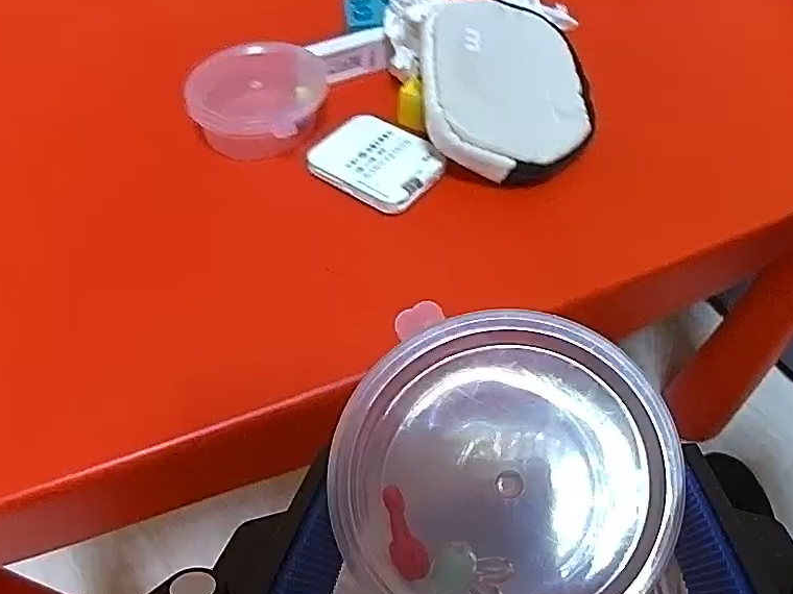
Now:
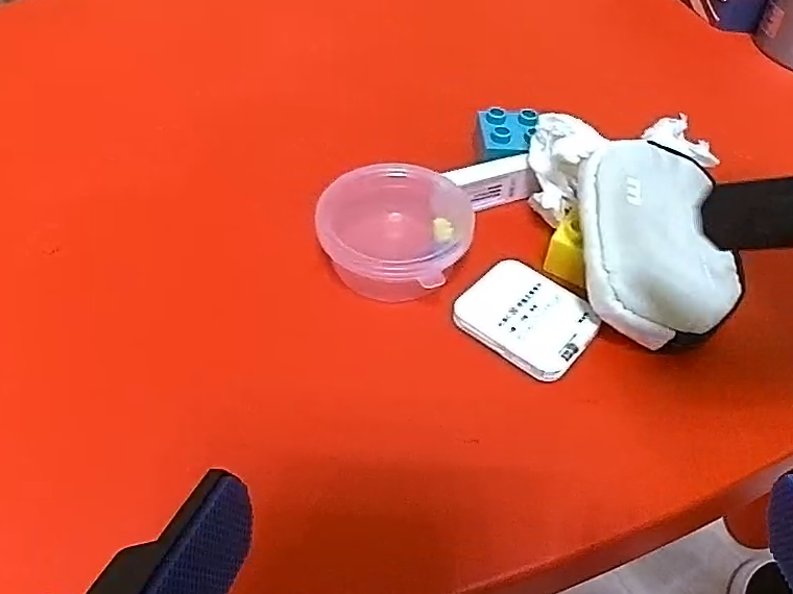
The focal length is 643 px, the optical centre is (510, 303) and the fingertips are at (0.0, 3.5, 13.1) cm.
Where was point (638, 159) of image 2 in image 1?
[478, 13]
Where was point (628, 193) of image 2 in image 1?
[466, 41]
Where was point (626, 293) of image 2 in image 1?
[461, 126]
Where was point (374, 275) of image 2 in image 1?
[234, 133]
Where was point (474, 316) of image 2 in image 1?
[325, 161]
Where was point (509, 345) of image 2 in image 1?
[357, 183]
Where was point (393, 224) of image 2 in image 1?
[254, 90]
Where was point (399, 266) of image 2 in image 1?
[254, 120]
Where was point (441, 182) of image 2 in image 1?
[302, 54]
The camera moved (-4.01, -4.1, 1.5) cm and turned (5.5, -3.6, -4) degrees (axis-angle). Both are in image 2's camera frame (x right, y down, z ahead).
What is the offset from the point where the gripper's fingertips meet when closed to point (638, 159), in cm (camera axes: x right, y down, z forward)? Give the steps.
In image 1: (478, 13)
Lens distortion: large, but it has little effect on this depth
With the camera's turn undone = (478, 13) rotated by (-5.5, 3.6, 4) degrees = (536, 84)
Shift in x = 536 - 638 = -102 px
Pixels from centre = 536 - 510 = 26 px
Depth = (focal length × move right - pixels from centre × move ahead) / shift = (643 × (-4.01) - 26 × 1.5) / (-102) = (-2578.43 - 39) / (-102) = -2617.43 / (-102) = 25.7 cm
Right of the camera ≈ 5.3 cm
Down from the camera ≈ -5.9 cm
From the fingertips = (right, down, depth) - fingertips = (5.3, -5.9, 25.7) - (0.0, 3.5, 13.1) = (5.3, -9.4, 12.6) cm
Between the fingers? no
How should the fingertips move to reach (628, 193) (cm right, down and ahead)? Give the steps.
In image 1: (466, 41)
Lens distortion: large, but it has little effect on this depth
With the camera's turn undone = (466, 41) rotated by (-5.5, 3.6, 4) degrees = (523, 110)
Shift in x = 523 - 628 = -105 px
Pixels from centre = 523 - 510 = 13 px
Depth = (focal length × move right - pixels from centre × move ahead) / shift = (643 × (-4.01) - 13 × 1.5) / (-105) = (-2578.43 - 19.5) / (-105) = -2597.93 / (-105) = 24.7 cm
Right of the camera ≈ 4.7 cm
Down from the camera ≈ -4.4 cm
From the fingertips = (right, down, depth) - fingertips = (4.7, -4.4, 24.7) - (0.0, 3.5, 13.1) = (4.7, -7.9, 11.6) cm
Between the fingers? no
